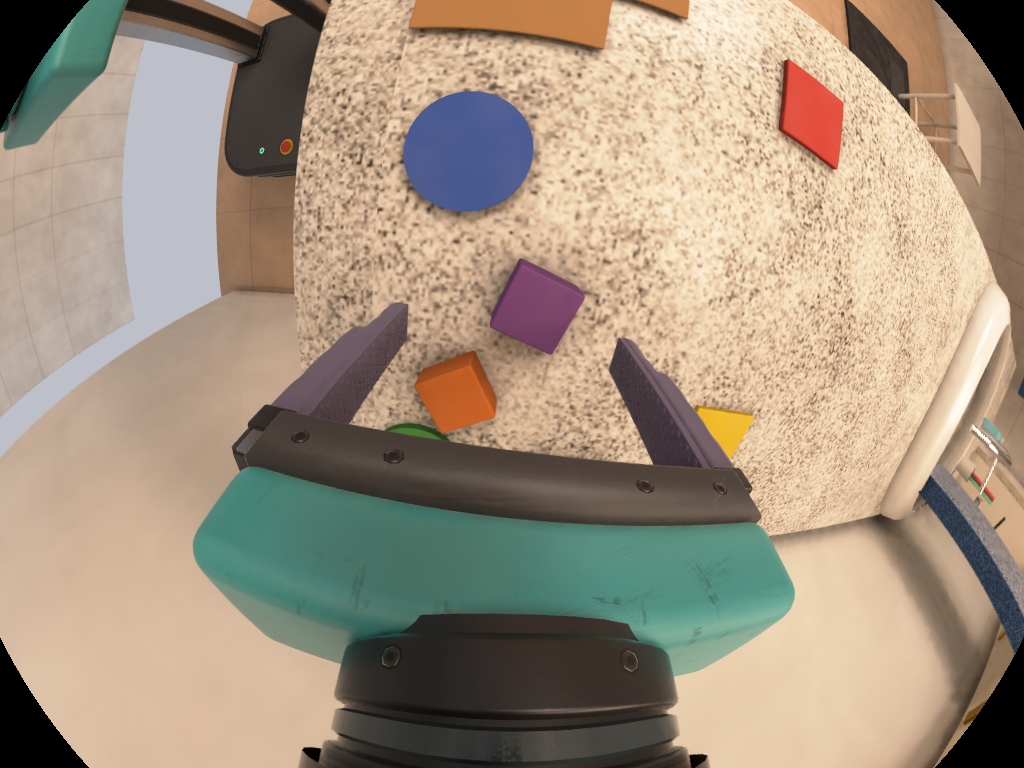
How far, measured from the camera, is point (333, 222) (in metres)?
0.22

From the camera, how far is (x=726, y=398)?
298 millimetres

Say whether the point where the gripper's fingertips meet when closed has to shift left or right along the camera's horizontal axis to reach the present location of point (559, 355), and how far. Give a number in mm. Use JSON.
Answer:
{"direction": "right", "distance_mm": 39}

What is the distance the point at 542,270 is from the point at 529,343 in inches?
2.07

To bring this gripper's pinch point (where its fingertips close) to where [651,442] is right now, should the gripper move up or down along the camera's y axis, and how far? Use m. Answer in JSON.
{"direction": "down", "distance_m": 0.055}

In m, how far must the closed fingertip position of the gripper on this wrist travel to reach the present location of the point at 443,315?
0.08

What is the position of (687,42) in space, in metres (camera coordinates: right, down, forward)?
(0.134, -0.261, 0.144)

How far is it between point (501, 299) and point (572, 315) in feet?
0.16

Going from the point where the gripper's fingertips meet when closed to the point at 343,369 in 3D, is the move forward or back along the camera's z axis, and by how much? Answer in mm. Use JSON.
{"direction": "back", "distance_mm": 87}

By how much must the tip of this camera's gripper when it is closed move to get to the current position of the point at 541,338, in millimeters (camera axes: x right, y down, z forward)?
(20, -3, 33)

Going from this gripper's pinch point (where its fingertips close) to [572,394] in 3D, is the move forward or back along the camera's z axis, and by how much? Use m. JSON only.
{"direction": "forward", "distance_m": 0.090}

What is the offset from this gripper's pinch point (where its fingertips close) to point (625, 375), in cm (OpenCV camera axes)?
(6.3, 2.4, -2.1)

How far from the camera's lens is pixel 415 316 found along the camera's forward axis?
26.3cm

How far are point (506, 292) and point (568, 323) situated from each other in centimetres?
4.8

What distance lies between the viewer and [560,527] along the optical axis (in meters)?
0.06

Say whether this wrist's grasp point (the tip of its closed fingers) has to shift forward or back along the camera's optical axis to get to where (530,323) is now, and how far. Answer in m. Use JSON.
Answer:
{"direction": "forward", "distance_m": 0.028}

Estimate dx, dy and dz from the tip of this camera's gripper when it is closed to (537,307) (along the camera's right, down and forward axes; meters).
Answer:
(0.017, -0.023, 0.022)

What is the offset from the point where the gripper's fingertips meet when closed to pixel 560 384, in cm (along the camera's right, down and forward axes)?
(4.1, 2.9, 8.5)

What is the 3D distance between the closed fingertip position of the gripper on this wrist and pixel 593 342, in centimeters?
9.3

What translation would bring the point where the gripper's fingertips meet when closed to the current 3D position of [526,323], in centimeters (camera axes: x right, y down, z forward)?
(1.0, -1.3, 2.8)
